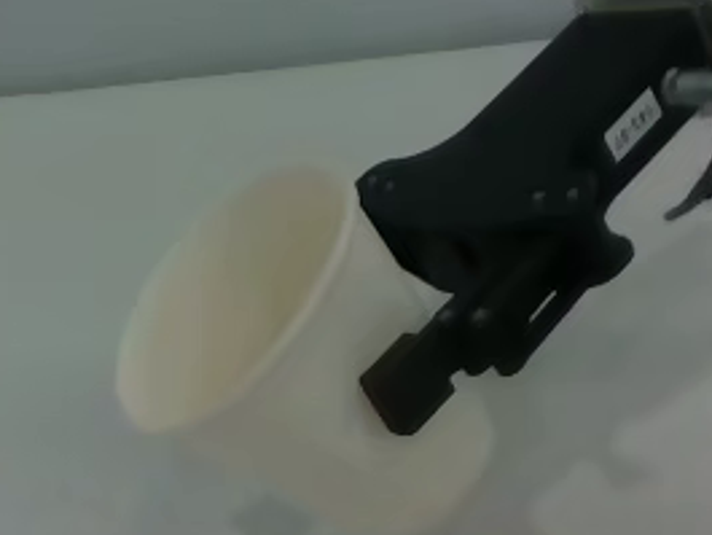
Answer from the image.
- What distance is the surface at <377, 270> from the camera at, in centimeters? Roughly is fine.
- ~41 centimeters
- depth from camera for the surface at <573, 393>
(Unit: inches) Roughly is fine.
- ~22 inches
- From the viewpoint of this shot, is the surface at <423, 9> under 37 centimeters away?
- no
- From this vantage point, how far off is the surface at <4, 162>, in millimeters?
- ~834 millimeters
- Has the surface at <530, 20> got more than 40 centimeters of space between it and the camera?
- yes
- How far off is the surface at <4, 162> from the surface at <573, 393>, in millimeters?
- ~384 millimeters
